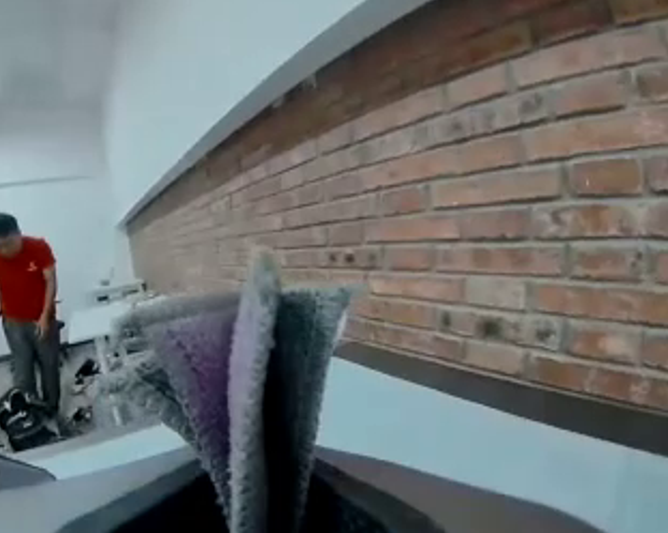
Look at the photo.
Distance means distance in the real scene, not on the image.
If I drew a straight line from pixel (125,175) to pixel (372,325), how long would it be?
238.2 centimeters
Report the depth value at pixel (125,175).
217.7 centimeters
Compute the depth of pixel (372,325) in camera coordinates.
77.9 centimeters
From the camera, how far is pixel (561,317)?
47.7 centimeters
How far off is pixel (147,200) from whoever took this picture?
201.8 centimeters
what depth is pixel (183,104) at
110.2 centimeters
